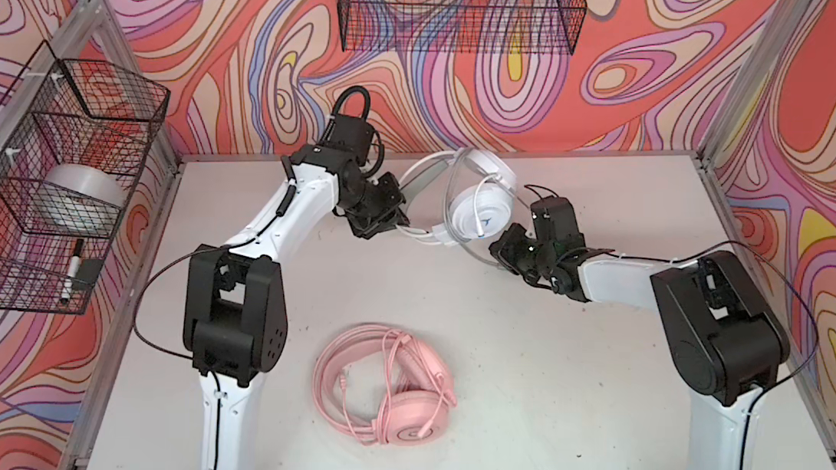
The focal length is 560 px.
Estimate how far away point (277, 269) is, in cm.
56.6
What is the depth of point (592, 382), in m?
0.911
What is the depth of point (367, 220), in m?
0.855
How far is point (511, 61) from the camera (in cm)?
112.2
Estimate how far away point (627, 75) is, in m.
1.152
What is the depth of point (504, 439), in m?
0.857
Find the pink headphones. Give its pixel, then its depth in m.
(419, 404), 0.794 m
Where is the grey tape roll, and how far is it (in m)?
(97, 185), 0.751 m
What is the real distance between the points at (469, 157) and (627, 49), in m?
0.453
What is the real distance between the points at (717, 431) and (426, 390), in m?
0.381
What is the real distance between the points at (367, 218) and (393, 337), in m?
0.197
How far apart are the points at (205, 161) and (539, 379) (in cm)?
85.6
